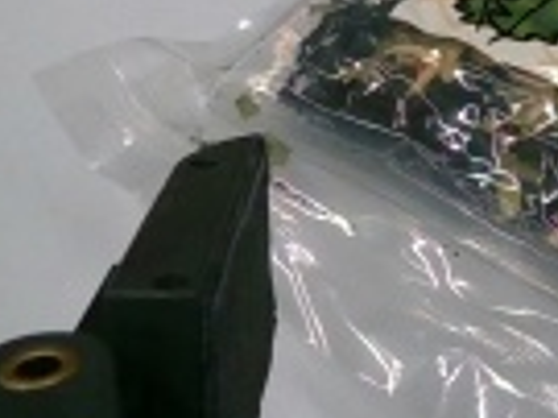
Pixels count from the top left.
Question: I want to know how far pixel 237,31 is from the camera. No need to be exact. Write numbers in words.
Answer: Twenty-six centimetres.

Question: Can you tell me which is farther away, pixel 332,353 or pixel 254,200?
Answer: Pixel 332,353.

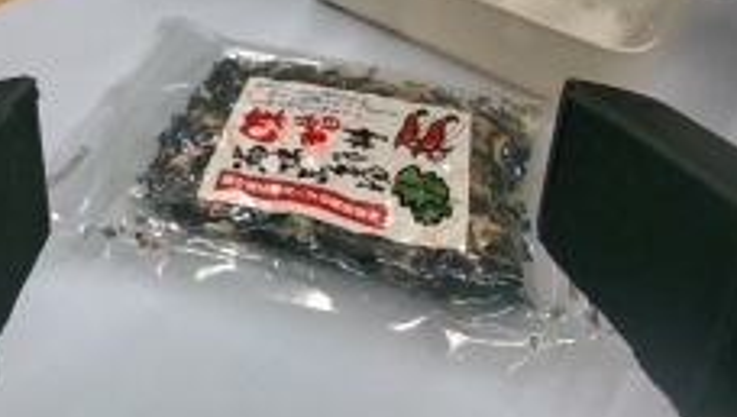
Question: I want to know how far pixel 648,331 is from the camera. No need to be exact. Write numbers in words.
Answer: Ten centimetres.

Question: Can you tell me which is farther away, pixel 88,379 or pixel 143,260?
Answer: Pixel 143,260.

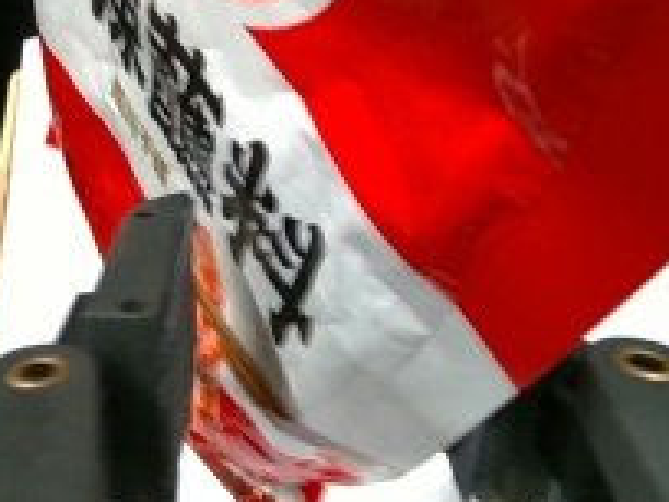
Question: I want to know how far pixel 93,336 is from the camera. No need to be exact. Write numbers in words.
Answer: Seven centimetres.

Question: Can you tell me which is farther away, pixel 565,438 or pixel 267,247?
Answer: Pixel 267,247.

